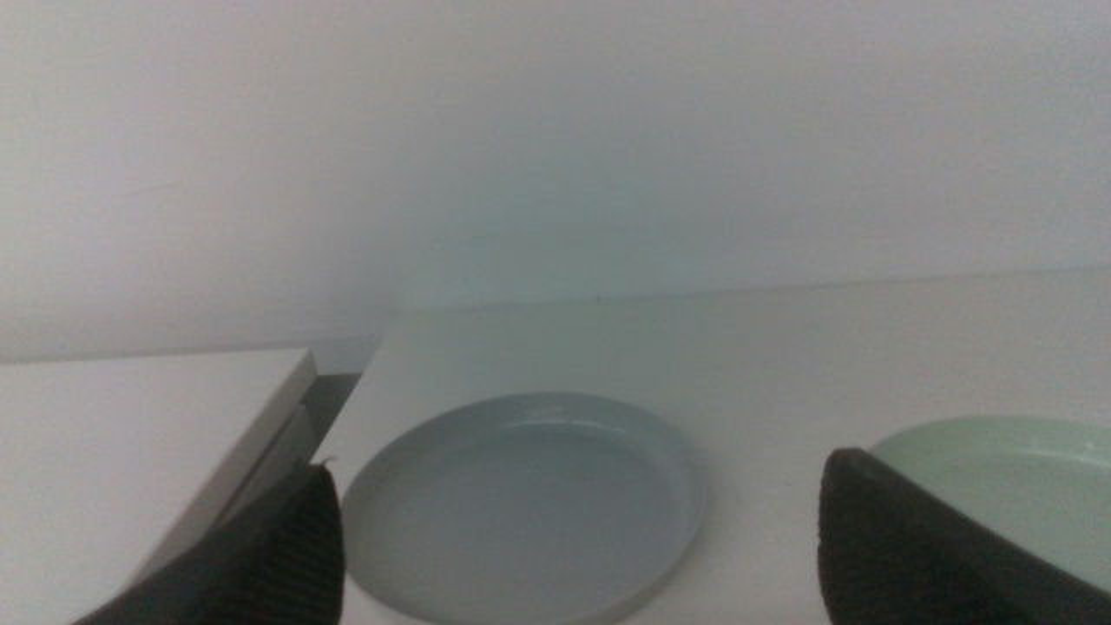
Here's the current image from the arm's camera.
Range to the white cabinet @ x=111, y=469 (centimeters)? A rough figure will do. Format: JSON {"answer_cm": 49}
